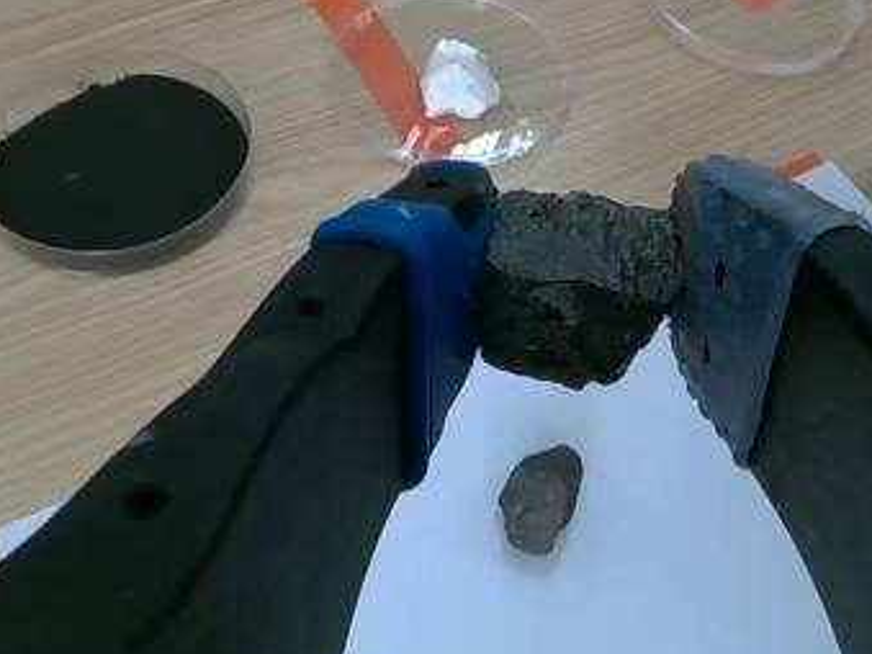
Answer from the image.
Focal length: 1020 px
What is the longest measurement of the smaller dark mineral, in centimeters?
3.0cm.
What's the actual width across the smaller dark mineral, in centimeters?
1.9cm.
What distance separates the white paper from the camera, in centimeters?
26.2cm.
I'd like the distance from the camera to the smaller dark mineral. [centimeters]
26.2cm.
